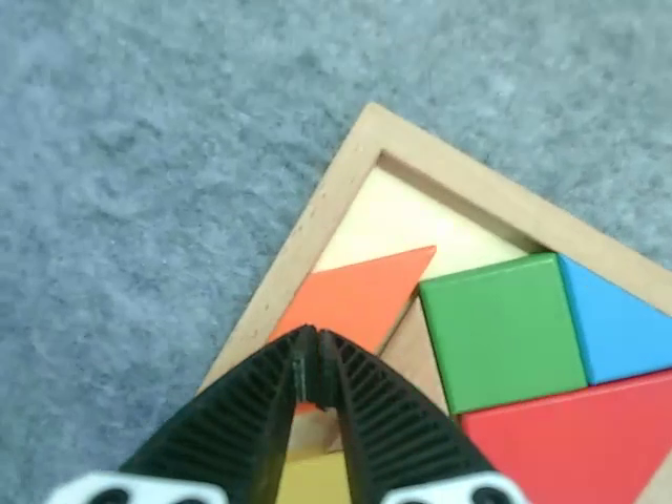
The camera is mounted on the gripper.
Query: Which side edge of the image is the blue triangle located at <624, 335> not close to, left or right?
Result: left
Query: After mirroring the image left-to-right, would the blue triangle located at <624, 335> sit to the right or left of the green square located at <500, 326>?
Result: left
